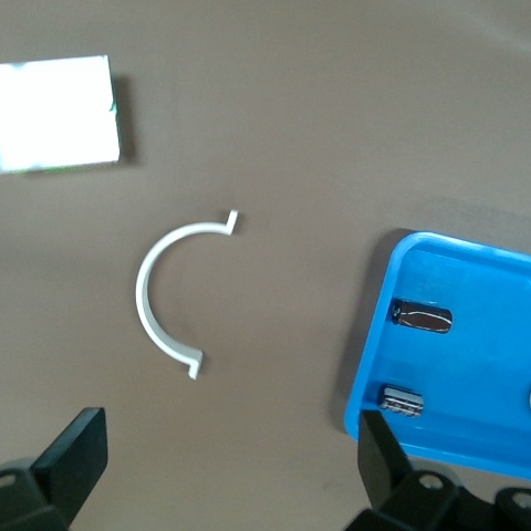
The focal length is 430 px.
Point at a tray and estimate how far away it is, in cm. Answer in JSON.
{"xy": [510, 299], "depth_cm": 51.1}
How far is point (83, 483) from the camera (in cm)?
13.2
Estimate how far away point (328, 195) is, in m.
0.49
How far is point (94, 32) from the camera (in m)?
0.46
